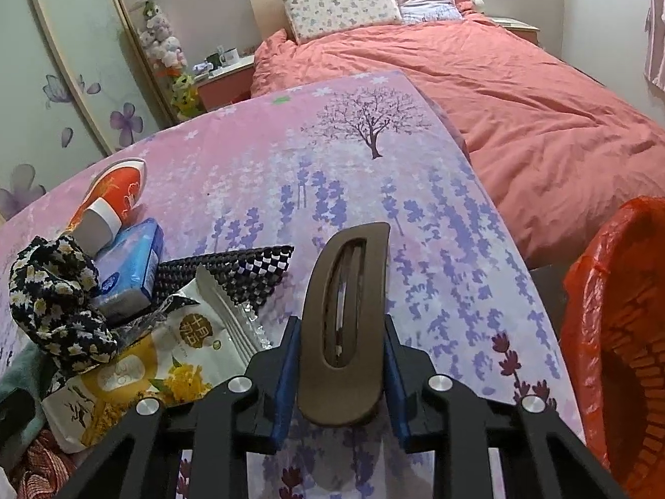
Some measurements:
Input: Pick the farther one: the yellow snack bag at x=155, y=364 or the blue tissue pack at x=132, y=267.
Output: the blue tissue pack
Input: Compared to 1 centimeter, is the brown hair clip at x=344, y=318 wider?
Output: yes
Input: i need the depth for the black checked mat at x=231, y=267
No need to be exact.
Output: 16 centimeters
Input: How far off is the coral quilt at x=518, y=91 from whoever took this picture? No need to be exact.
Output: 78 centimeters
